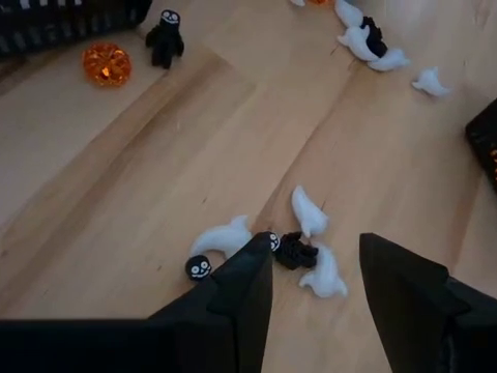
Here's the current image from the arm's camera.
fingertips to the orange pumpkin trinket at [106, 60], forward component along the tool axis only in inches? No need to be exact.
4 inches in the pointing direction.
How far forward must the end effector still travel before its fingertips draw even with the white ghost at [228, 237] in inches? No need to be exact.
Approximately 2 inches.
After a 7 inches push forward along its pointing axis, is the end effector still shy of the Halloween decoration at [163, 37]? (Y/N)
N
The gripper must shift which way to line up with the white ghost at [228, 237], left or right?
Left, that's it.
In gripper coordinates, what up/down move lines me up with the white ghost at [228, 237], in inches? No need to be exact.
The up/down offset of the white ghost at [228, 237] from the tool axis, in the gripper's own frame, is 1 inch down.
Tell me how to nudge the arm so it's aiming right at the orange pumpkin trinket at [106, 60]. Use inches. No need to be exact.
It needs 4 inches to the left and 2 inches up.
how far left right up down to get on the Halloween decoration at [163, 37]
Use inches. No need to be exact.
Shift it 3 inches to the left and 3 inches up.
